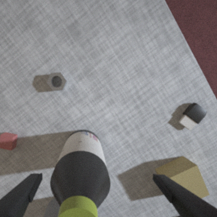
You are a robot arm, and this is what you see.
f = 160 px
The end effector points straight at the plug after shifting 164 millimetres to the right and 16 millimetres up.
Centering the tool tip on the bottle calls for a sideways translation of 13 millimetres to the left.
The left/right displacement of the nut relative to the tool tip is 58 millimetres to the left.
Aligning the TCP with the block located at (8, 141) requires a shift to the left.
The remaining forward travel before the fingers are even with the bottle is 17 millimetres.
